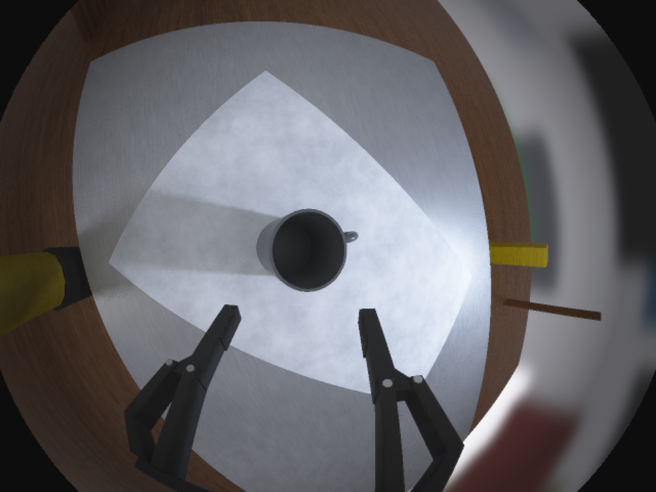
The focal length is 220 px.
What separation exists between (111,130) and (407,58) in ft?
2.218

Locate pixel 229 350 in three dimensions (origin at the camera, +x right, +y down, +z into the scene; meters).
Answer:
(-0.137, 0.144, 0.257)

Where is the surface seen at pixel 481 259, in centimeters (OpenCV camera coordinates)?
(45.3, 4.1, 53.4)

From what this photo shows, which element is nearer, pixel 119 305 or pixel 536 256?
pixel 119 305

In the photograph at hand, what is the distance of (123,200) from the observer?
192mm

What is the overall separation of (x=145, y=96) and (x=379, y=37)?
2035 mm

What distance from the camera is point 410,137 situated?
396 mm

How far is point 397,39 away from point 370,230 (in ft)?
7.369

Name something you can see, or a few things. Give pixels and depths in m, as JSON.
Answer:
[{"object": "mug", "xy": [304, 249], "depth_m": 0.299}]

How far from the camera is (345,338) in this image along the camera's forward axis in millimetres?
335

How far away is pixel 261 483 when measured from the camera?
0.853ft

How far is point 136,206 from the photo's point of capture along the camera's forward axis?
202mm

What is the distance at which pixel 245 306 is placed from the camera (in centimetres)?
26.8

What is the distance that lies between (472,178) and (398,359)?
51.7 centimetres

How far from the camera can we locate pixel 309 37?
0.293 m

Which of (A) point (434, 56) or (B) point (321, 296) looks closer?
(B) point (321, 296)

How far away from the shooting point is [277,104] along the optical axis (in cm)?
27.7

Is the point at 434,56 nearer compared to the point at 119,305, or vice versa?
the point at 119,305
